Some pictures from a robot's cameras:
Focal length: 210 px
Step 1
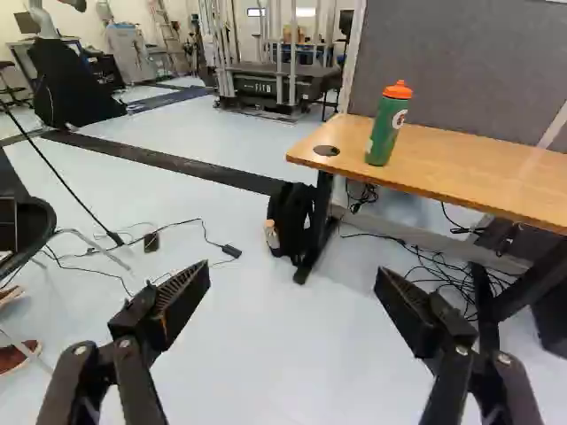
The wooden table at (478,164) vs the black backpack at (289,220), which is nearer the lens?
The wooden table
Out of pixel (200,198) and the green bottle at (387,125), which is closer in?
The green bottle at (387,125)
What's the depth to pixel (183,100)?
Around 12.9 feet
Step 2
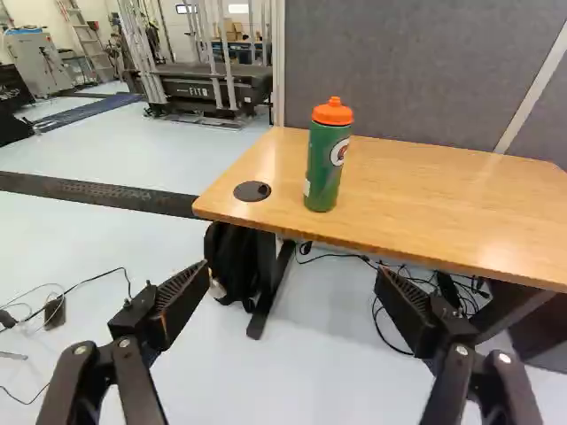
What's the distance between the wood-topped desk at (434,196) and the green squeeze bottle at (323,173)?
Around 1.0 feet
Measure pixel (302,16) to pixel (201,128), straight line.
Around 8.1 feet
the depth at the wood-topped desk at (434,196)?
Around 1.7 feet
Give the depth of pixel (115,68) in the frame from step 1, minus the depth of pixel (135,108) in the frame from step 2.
2.2 feet
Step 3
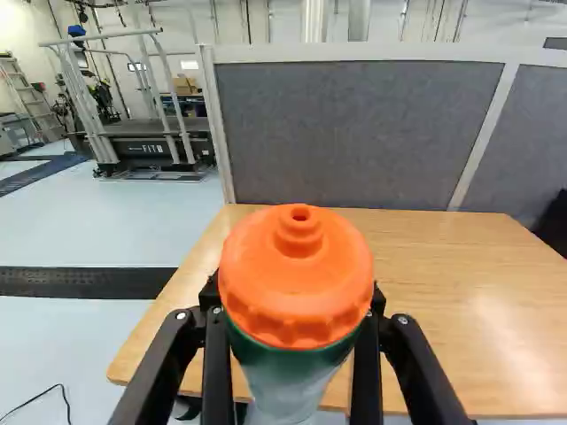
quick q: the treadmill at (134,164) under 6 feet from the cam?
No
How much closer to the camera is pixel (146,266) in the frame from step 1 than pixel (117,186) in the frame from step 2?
1.7 feet
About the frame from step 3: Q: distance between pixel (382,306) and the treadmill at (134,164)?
Around 10.9 feet
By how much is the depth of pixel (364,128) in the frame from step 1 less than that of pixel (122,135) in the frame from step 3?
4.8 feet
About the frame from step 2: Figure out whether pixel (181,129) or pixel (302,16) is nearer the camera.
Pixel (302,16)
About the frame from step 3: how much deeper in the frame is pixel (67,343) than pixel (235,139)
Around 1.0 feet
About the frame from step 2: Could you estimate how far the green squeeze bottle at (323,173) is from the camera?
Around 1.3 feet
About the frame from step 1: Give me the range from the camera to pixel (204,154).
Around 7.2 feet
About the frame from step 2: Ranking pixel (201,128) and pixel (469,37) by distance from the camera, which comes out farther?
Pixel (201,128)
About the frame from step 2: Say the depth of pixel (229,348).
Around 2.8 feet
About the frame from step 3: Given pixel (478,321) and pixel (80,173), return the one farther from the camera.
Pixel (80,173)
